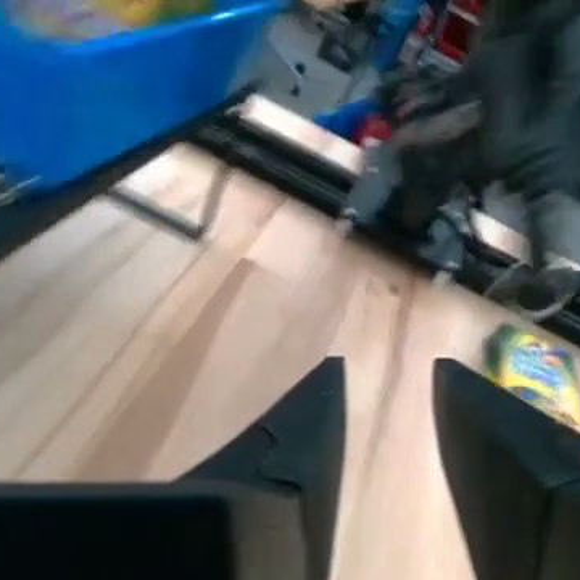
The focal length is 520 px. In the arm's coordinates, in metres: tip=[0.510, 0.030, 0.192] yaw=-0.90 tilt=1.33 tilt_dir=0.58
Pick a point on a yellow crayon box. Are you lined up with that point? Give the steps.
Yellow crayon box: pixel (527, 363)
Where the gripper would land if it went straight down: below the image
Offset right in the image ≈ 0.207 m
Offset up in the image ≈ 0.240 m
Image right, in the arm's axes = (cos(yaw), sin(yaw)) = (cos(-0.90), sin(-0.90)) = (0.622, -0.783)
Image up, in the arm's axes = (-sin(yaw), cos(yaw)) = (0.783, 0.622)
Move = offset right × image right + offset up × image up = 0.207 × (0.622, -0.783) + 0.240 × (0.783, 0.622) = (0.317, -0.013) m
Target = tip + move = (0.510, 0.030) + (0.317, -0.013) = (0.827, 0.017) m
Distance to move = √(0.317² + (-0.013)²) = 0.317 m
Lined up (within 0.02 m)? 0.317 ≥ 0.02, so no
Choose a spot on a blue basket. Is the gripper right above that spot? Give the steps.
Blue basket: pixel (44, 103)
Where the gripper would land if it went straight down: below the image
Offset right in the image ≈ -0.106 m
Offset up in the image ≈ 0.080 m
Image right, in the arm's axes = (cos(yaw), sin(yaw)) = (cos(-0.90), sin(-0.90)) = (0.622, -0.783)
Image up, in the arm's axes = (-sin(yaw), cos(yaw)) = (0.783, 0.622)
Move = offset right × image right + offset up × image up = -0.106 × (0.622, -0.783) + 0.080 × (0.783, 0.622) = (-0.003, 0.133) m
Target = tip + move = (0.510, 0.030) + (-0.003, 0.133) = (0.507, 0.163) m
Distance to move = √((-0.003)² + 0.133²) = 0.133 m
Lined up (within 0.02 m)? 0.133 ≥ 0.02, so no
